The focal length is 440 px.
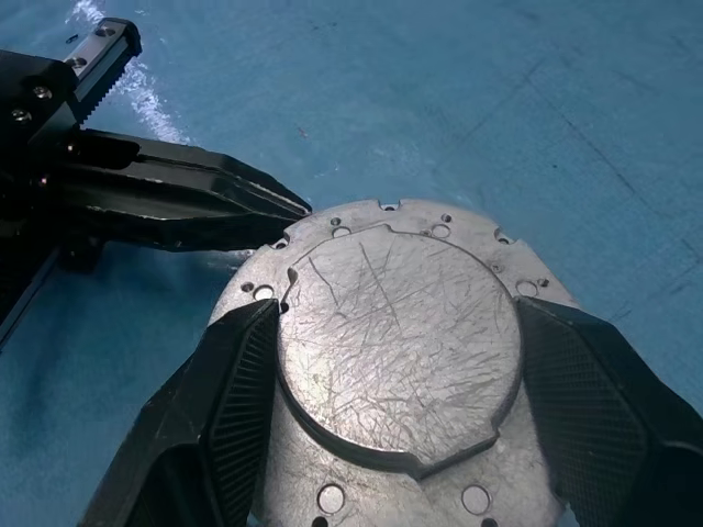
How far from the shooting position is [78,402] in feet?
0.472

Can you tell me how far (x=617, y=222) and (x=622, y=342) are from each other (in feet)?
0.372

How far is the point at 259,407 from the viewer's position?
0.085 m

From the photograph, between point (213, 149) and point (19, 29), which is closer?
point (213, 149)

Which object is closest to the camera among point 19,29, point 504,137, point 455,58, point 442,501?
point 442,501

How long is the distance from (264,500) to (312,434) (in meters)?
0.015

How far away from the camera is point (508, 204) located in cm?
17.5

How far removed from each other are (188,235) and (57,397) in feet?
0.244

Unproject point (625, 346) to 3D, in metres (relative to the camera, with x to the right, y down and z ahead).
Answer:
(0.048, 0.014, 0.074)

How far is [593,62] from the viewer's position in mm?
218

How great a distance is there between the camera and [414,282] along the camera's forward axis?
0.104 metres

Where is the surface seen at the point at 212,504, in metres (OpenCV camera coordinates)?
(-0.020, 0.035, 0.064)

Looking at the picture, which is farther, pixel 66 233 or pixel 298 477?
pixel 66 233

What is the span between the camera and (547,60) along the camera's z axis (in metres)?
0.220

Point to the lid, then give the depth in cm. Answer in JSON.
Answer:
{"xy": [401, 342], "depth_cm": 9.5}

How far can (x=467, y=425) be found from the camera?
0.084 m

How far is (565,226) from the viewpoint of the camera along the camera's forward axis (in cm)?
16.8

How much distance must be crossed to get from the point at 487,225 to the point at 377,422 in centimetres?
6.4
